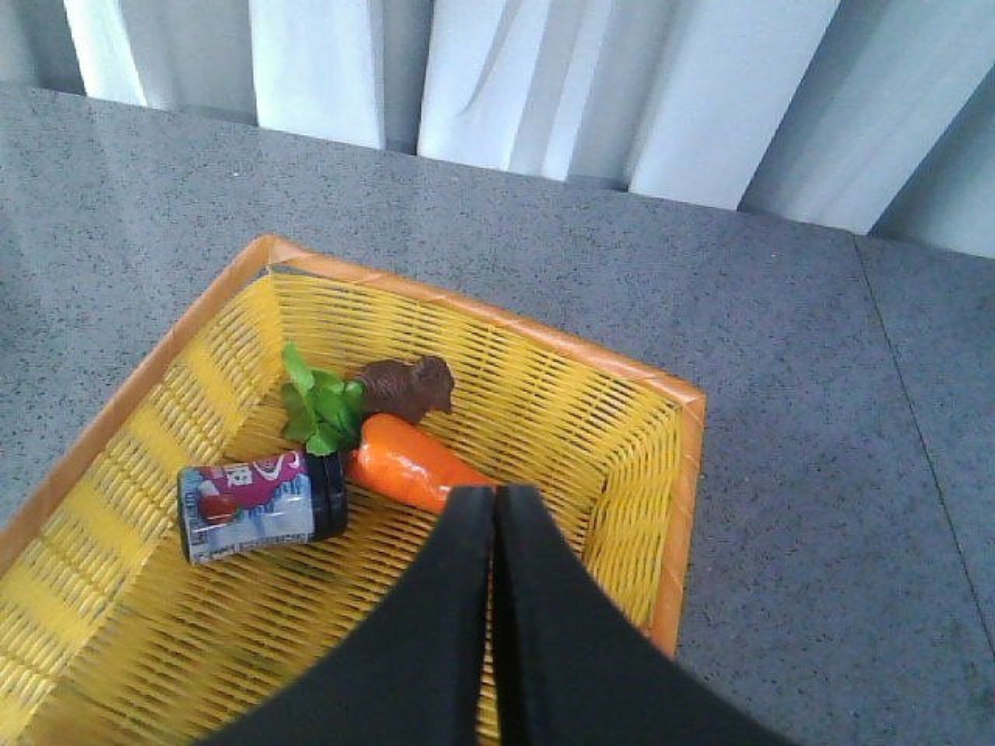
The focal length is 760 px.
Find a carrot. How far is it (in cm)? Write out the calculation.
Location: (398, 459)
Opposite edges: (404, 501), (434, 440)
Size in pixels = sqrt((434 - 404)^2 + (501 - 440)^2) = 68 px
Physical size: about 3.6 cm
Distance from the camera = focal length * physical size / size in pixels = 760 * 3.6 / 68 = 40.2 cm
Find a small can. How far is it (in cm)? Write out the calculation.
Location: (285, 498)
Opposite edges: (179, 518), (346, 490)
Size in pixels = sqrt((346 - 179)^2 + (518 - 490)^2) = 169 px
Physical size: about 7.9 cm
Distance from the camera = focal length * physical size / size in pixels = 760 * 7.9 / 169 = 35.5 cm
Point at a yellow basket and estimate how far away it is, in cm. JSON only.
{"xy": [132, 645], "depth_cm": 36.6}
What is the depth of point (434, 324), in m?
0.46
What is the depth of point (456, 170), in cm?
63.7
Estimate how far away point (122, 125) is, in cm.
60.0
